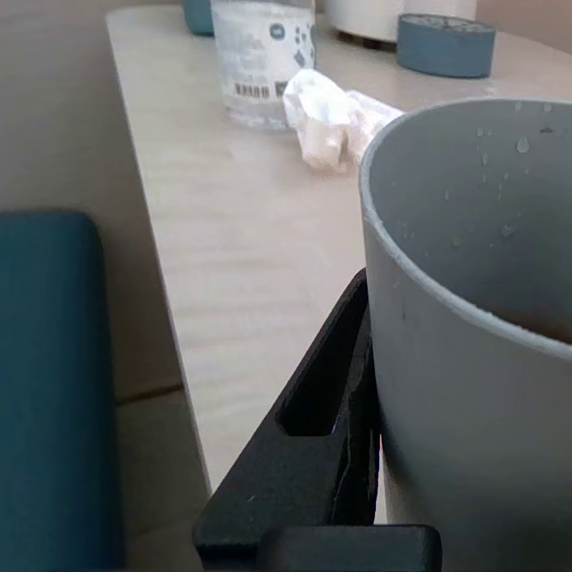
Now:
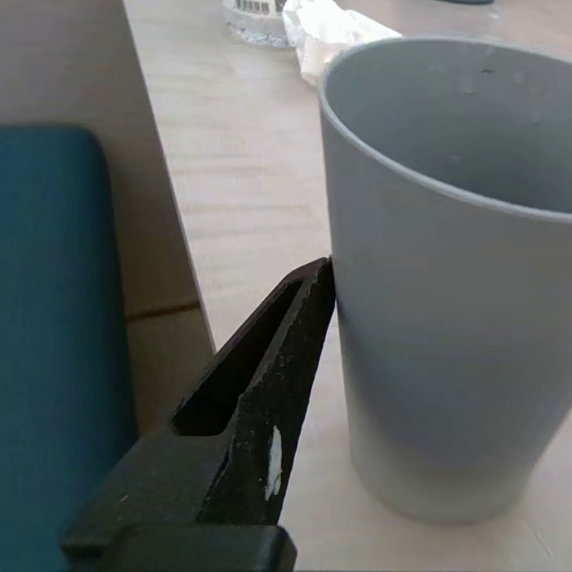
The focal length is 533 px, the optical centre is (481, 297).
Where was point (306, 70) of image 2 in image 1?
[308, 153]
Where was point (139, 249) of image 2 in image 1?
[132, 329]
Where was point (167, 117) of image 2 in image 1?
[161, 209]
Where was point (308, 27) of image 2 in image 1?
[309, 109]
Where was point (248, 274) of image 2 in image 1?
[249, 389]
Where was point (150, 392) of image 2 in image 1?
[140, 481]
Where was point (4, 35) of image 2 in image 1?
[4, 126]
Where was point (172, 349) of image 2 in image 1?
[163, 433]
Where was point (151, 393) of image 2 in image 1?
[141, 482]
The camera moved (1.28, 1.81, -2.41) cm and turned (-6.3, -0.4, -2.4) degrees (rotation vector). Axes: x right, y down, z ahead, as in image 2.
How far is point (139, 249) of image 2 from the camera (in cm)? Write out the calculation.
Same point in image 1: (132, 329)
Lens distortion: small
With the camera's turn undone = (132, 329) rotated by (6.3, 0.4, 2.4) degrees = (137, 256)
Disparity in y = 256 - 249 = 7 px, too small to triangulate
Estimated depth ~ 106.1 cm
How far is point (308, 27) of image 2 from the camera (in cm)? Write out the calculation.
Same point in image 1: (309, 109)
Lens distortion: small
With the camera's turn undone = (309, 109) rotated by (6.3, 0.4, 2.4) degrees = (315, 33)
Disparity in x = 315 - 308 = 7 px, too small to triangulate
Estimated depth ~ 37.6 cm
